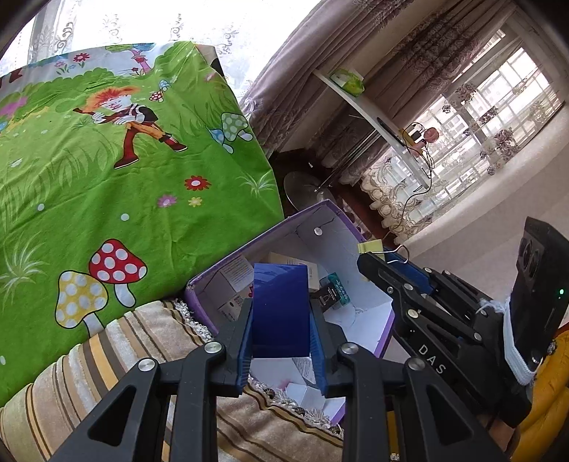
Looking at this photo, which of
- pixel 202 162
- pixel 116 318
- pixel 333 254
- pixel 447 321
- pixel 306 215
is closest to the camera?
pixel 447 321

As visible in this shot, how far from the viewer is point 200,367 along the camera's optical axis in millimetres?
63

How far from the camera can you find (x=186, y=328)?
6.48 inches

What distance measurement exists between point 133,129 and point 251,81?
78.6 cm

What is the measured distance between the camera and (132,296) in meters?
0.169

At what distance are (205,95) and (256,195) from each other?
8.22 inches

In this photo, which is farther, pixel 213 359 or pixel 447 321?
pixel 447 321

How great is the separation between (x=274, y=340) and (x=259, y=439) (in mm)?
74

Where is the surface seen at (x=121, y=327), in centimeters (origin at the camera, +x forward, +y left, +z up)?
(13.0, 12.8, -7.3)

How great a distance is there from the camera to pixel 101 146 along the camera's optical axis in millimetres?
220

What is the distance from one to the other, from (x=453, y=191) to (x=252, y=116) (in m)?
1.400

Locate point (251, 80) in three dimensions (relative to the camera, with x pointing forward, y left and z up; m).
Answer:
(0.847, 0.142, 0.682)

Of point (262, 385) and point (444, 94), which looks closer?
point (262, 385)

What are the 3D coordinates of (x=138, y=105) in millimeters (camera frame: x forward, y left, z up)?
(297, 260, 233)

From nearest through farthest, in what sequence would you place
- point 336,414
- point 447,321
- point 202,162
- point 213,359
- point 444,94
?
1. point 213,359
2. point 447,321
3. point 336,414
4. point 202,162
5. point 444,94

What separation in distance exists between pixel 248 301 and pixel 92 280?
0.169 meters

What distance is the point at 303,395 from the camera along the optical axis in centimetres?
22.9

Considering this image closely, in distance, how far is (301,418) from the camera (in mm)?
125

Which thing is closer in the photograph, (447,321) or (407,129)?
(447,321)

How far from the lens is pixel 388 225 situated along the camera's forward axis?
1585 mm

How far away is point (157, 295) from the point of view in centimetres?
18.7

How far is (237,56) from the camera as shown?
0.678 meters

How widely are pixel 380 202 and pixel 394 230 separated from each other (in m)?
0.238
